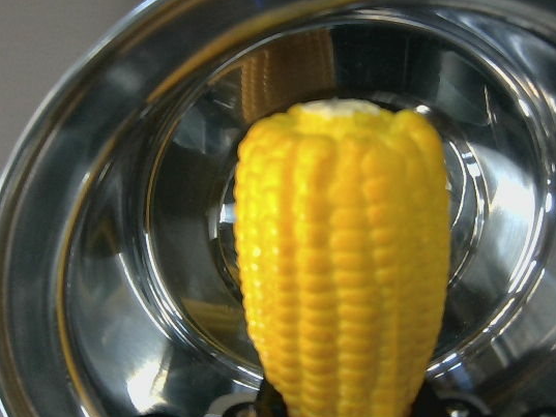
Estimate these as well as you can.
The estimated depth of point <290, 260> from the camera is 9.8 cm.
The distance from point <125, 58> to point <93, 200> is 5.1 cm.
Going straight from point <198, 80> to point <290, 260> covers 9.3 cm.
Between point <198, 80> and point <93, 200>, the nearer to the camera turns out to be point <93, 200>.
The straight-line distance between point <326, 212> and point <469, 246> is 16.3 cm.
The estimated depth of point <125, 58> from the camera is 10.9 cm.
